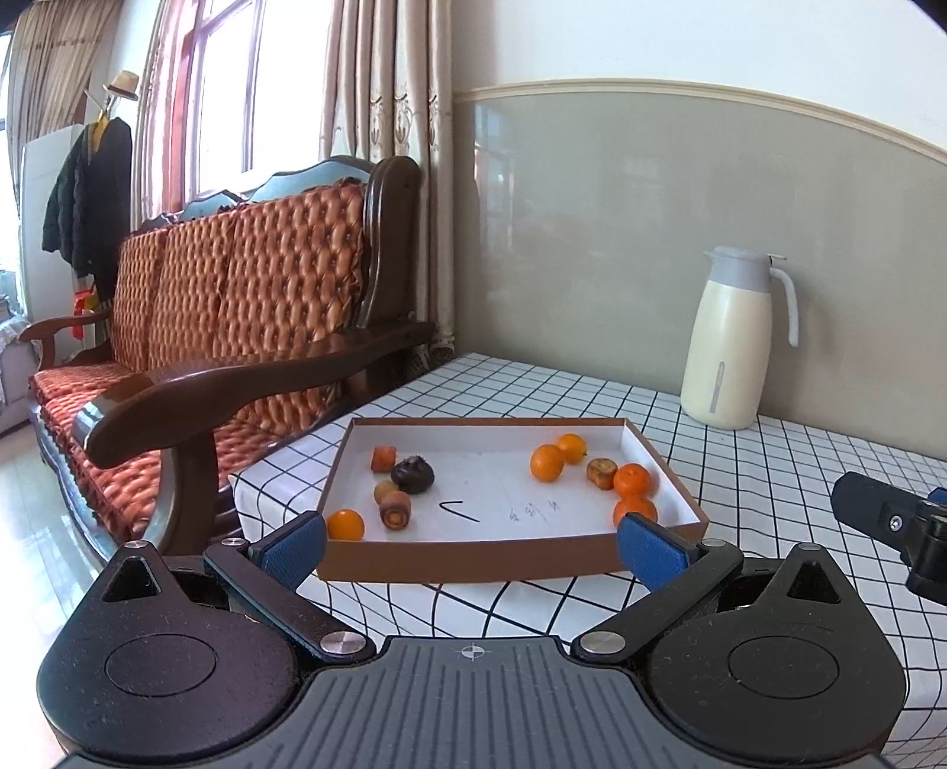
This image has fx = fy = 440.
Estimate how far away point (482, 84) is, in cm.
74.4
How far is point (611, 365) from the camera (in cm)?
80.4
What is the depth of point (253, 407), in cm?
93.2
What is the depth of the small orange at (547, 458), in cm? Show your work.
Actual size ≈ 4.0 cm
Edges: (547, 444), (547, 481)
Size in the image = 481 - 444 = 37 px
Distance = focal length · actual size / size in the image = 440 · 4.0 / 37 = 47.6 cm
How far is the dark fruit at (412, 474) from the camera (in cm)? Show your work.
Actual size ≈ 3.8 cm
Edges: (401, 461), (425, 490)
Size in the image = √((425 - 401)² + (490 - 461)²) = 38 px
Distance = focal length · actual size / size in the image = 440 · 3.8 / 38 = 44.0 cm
